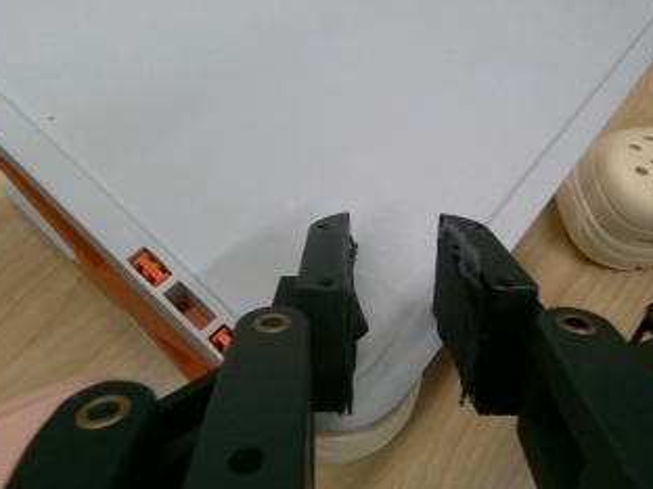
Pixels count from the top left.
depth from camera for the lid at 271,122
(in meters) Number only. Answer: 0.131
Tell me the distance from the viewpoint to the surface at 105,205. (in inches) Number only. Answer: 4.4
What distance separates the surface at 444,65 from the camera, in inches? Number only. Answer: 6.0
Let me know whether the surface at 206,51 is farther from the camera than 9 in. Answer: no
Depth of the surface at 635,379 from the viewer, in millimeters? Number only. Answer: 58
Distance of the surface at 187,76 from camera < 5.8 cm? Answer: no
